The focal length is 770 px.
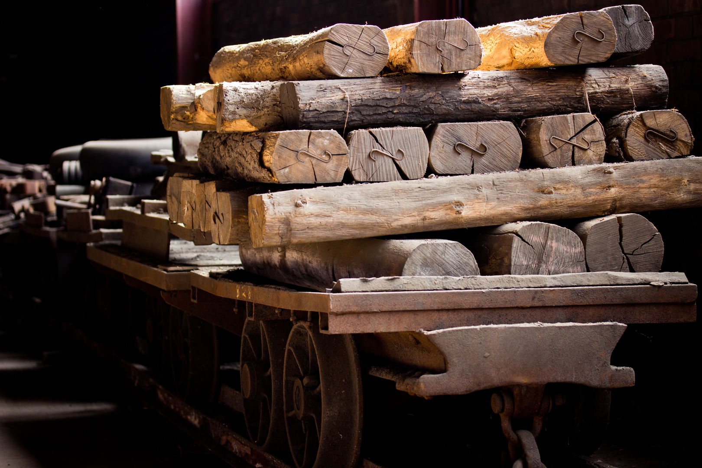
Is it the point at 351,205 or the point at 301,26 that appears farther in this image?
the point at 301,26

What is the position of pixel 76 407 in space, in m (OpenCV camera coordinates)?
(-2.38, 1.50, 6.69)

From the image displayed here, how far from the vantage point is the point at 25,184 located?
12.7m

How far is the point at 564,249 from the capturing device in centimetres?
366

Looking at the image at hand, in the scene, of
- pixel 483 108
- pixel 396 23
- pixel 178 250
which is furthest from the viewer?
pixel 396 23

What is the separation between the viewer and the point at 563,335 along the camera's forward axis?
3340 millimetres

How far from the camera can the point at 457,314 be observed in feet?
10.8

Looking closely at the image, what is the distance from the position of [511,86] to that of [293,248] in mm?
1443

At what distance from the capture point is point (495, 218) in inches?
147

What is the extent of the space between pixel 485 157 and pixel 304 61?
1041 mm

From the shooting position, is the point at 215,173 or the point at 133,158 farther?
the point at 133,158

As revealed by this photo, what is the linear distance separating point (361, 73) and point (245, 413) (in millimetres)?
2404

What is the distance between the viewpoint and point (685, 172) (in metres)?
4.08

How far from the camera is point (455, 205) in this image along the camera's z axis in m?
3.68

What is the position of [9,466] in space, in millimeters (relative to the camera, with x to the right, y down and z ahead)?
(-2282, 1550, 5152)

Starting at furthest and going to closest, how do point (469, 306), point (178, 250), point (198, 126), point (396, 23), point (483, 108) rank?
point (396, 23)
point (178, 250)
point (198, 126)
point (483, 108)
point (469, 306)

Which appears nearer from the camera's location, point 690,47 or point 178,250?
point 690,47

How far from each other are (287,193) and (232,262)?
228cm

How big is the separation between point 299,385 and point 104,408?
3.11m

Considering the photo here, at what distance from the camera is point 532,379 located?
333cm

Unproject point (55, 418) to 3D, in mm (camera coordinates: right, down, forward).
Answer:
(-2406, 1506, 6285)

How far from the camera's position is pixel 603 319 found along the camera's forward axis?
345cm

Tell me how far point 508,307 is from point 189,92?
245cm
